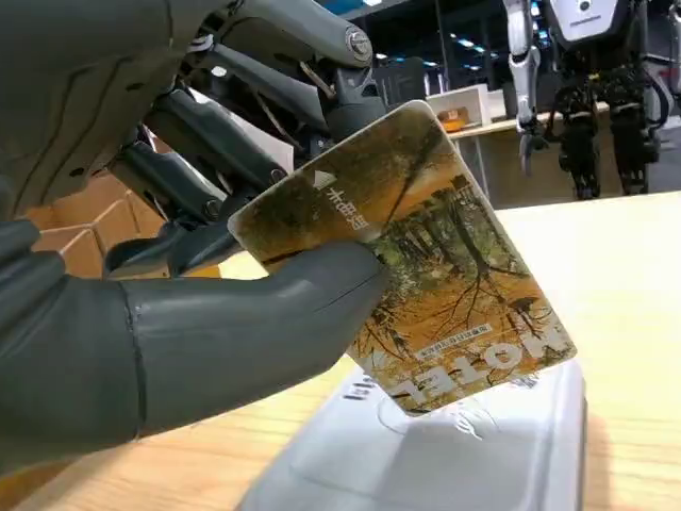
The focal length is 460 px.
Operator: How far away does the surface at (477, 412) sit from the point where this was shot?
Robot: 0.15 m.
Operator: How far away does the surface at (537, 134) sit from the point where this was shot?
Robot: 2.00 m.
Operator: How far away does the surface at (614, 58) sit from the point where this was shot?
Robot: 1.68 m.
